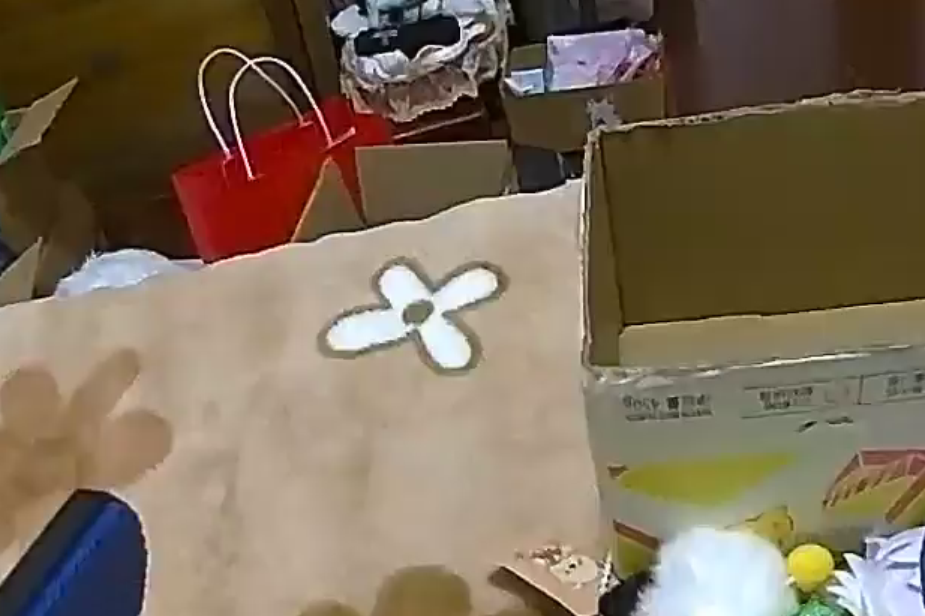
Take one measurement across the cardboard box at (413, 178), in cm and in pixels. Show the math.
True size: about 20.8 cm
Edge pixels: (309, 200), (512, 158)
Apparent size = sqrt((512 - 309)^2 + (200 - 158)^2) = 207 px
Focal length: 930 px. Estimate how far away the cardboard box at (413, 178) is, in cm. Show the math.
Distance = focal length * true size / apparent size = 930 * 20.8 / 207 = 93.4 cm
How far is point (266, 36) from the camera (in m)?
1.415
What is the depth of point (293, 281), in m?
0.506
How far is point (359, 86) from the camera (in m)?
1.320
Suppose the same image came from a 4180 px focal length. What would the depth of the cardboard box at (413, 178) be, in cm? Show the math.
Distance = focal length * true size / apparent size = 4180 * 20.8 / 207 = 420.0 cm
